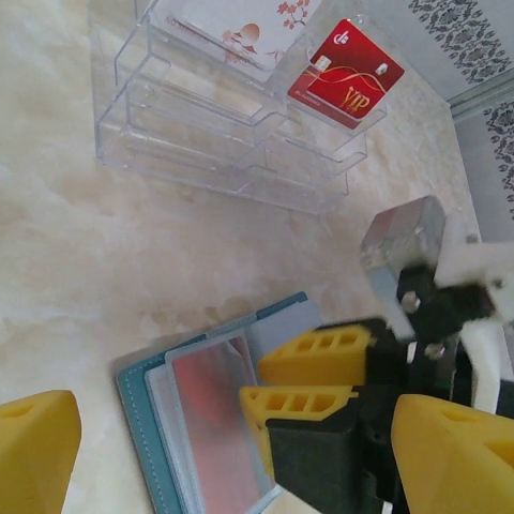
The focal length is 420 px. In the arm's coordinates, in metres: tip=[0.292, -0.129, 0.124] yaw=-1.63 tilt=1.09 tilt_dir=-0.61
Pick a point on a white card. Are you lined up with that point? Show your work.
White card: pixel (257, 29)
Spot straight below the gripper: (37, 422)
Error right in the image ≈ 0.050 m
Error up in the image ≈ 0.199 m
Image right, in the arm's axes = (cos(yaw), sin(yaw)) = (cos(-1.63), sin(-1.63)) = (-0.059, -0.998)
Image up, in the arm's axes = (-sin(yaw), cos(yaw)) = (0.998, -0.059)
Move = error right × image right + error up × image up = 0.050 × (-0.059, -0.998) + 0.199 × (0.998, -0.059) = (0.196, -0.062) m
New position = tip + move = (0.292, -0.129) + (0.196, -0.062) = (0.488, -0.191) m
Distance to move = √(0.196² + (-0.062)²) = 0.206 m
Lined up (within 0.02 m)? 0.206 ≥ 0.02, so no
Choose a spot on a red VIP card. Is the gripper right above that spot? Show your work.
Red VIP card: pixel (350, 74)
Spot straight below the gripper: (37, 422)
Error right in the image ≈ 0.132 m
Error up in the image ≈ 0.221 m
Image right, in the arm's axes = (cos(yaw), sin(yaw)) = (cos(-1.63), sin(-1.63)) = (-0.059, -0.998)
Image up, in the arm's axes = (-sin(yaw), cos(yaw)) = (0.998, -0.059)
Move = error right × image right + error up × image up = 0.132 × (-0.059, -0.998) + 0.221 × (0.998, -0.059) = (0.213, -0.145) m
New position = tip + move = (0.292, -0.129) + (0.213, -0.145) = (0.505, -0.274) m
Distance to move = √(0.213² + (-0.145)²) = 0.258 m
Lined up (within 0.02 m)? 0.258 ≥ 0.02, so no
